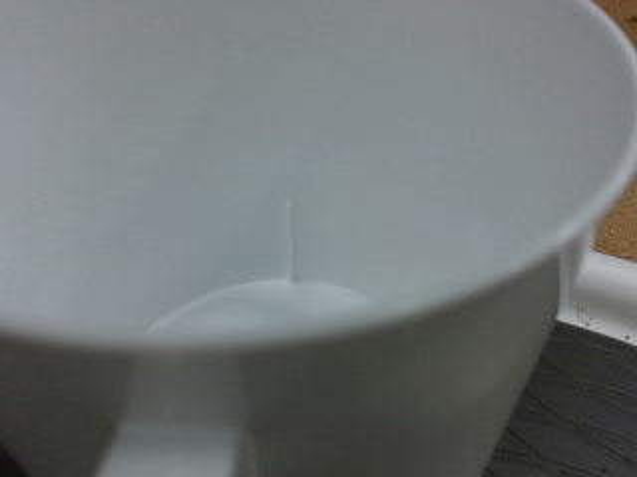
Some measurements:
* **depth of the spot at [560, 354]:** 13.1 centimeters
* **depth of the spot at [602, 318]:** 13.4 centimeters
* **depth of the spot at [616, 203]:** 46.2 centimeters
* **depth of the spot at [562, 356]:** 13.1 centimeters
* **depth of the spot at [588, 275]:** 13.5 centimeters
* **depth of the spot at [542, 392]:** 12.5 centimeters
